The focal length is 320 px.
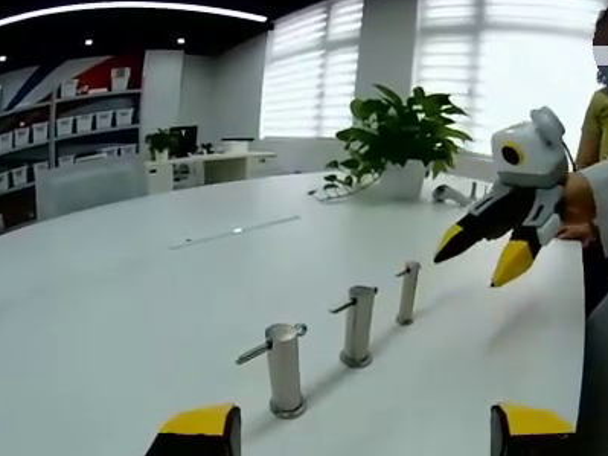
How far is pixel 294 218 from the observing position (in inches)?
27.32

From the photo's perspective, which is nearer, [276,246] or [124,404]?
[124,404]

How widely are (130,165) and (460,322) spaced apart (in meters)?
1.121

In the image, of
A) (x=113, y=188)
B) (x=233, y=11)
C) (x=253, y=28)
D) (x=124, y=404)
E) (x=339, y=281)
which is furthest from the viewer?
(x=253, y=28)

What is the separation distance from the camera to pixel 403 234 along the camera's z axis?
59.6 centimetres

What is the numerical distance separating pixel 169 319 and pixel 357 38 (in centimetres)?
345.7

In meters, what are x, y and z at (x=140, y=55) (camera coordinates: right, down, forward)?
(-2.727, -2.797, 4.166)

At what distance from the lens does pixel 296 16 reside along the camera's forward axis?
11.821ft

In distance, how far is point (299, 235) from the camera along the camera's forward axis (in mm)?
576

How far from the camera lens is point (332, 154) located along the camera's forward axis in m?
3.363

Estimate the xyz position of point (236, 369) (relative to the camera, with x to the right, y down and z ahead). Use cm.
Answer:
(-5.7, 10.9, 23.4)

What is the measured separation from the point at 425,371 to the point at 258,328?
0.515 feet

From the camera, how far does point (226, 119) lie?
4.830 m

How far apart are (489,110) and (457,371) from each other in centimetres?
251.3

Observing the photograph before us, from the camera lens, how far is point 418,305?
1.082 feet

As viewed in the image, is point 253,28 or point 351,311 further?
point 253,28

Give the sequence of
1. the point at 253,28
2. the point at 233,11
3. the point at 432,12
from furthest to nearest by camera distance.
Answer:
the point at 253,28 > the point at 233,11 > the point at 432,12

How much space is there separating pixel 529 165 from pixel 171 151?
3.492 metres

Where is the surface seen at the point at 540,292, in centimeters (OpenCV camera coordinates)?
(32.3, 8.2, 34.9)

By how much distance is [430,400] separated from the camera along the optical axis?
0.193 metres

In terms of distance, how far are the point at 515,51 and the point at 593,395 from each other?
103.57 inches

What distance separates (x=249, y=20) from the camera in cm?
402.5

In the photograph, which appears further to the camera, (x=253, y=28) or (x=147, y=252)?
(x=253, y=28)
